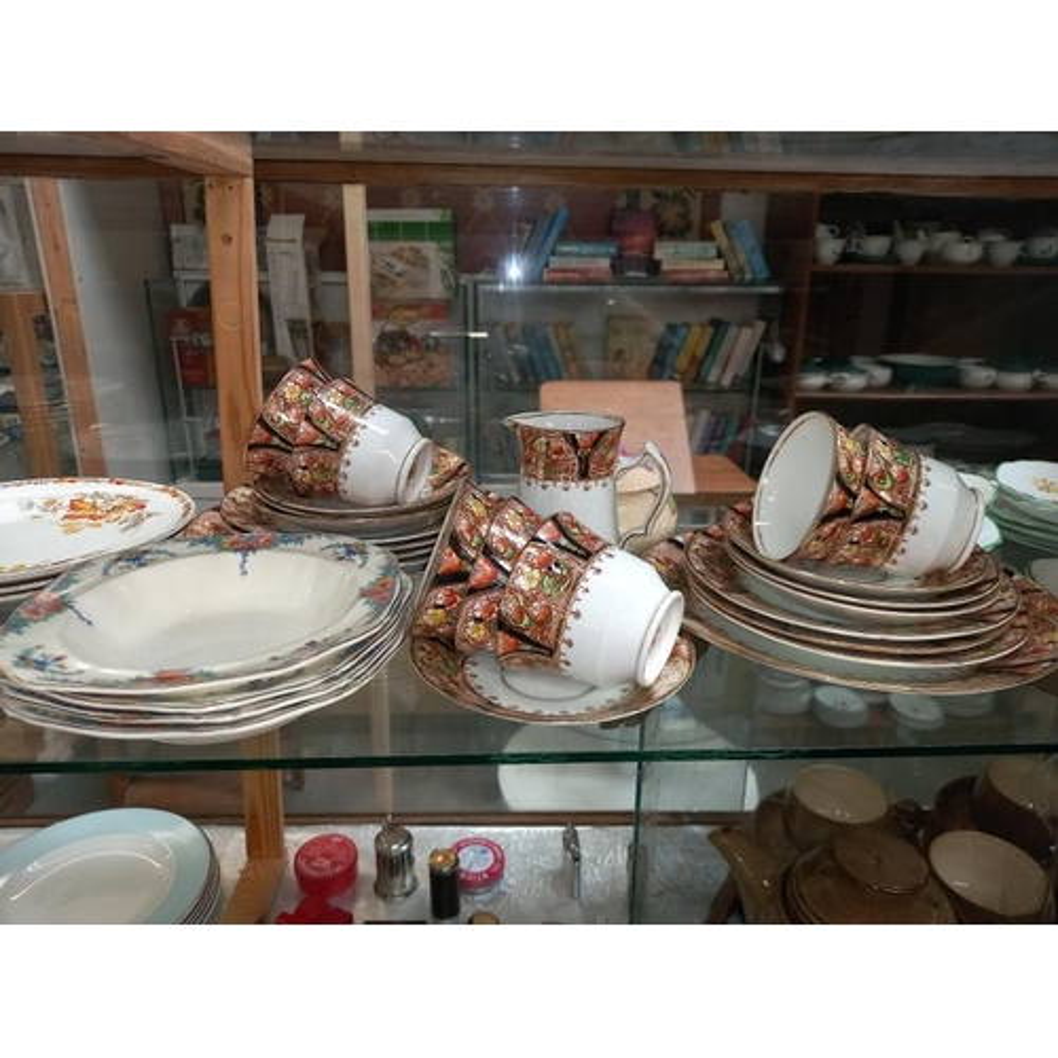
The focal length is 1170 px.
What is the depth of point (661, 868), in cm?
88.1
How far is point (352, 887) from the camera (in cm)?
85.2
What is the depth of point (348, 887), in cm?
84.9
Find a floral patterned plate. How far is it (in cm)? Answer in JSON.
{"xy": [542, 709], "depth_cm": 57.6}
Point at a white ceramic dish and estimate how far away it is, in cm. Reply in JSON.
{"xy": [853, 667], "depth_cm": 59.6}
